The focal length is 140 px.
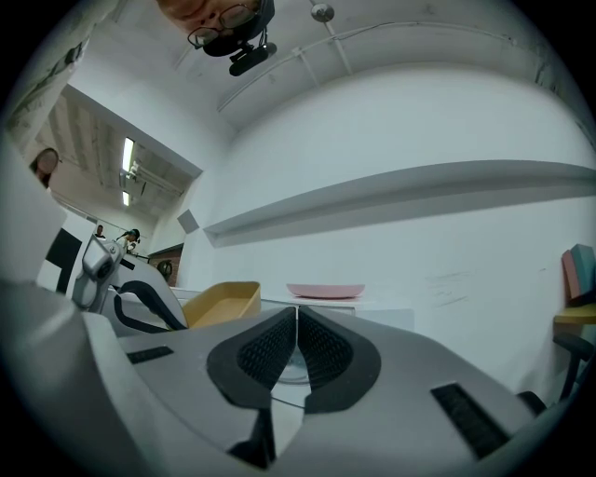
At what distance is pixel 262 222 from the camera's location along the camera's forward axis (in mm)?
1043

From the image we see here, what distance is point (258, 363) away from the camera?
55 millimetres

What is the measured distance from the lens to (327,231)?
0.753 m

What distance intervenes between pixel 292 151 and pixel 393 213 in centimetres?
74.6

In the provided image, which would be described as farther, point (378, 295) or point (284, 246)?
point (284, 246)

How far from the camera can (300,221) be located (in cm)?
86.6

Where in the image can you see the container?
(223, 303)

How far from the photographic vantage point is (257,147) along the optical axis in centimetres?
121.7

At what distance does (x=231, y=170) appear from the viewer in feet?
4.374

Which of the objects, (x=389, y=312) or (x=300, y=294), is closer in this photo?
(x=389, y=312)

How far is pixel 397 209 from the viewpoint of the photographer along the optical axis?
601mm

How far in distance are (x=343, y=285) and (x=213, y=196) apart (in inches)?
61.14

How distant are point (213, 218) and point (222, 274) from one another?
507 mm

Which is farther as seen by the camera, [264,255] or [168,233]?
[168,233]

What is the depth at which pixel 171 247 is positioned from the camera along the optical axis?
6.539 feet

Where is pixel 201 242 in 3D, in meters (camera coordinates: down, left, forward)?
(0.067, 0.938, 1.212)

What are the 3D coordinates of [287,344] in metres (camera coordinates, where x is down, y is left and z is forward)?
(0.077, 0.008, 0.085)

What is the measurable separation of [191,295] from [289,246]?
24.16 inches
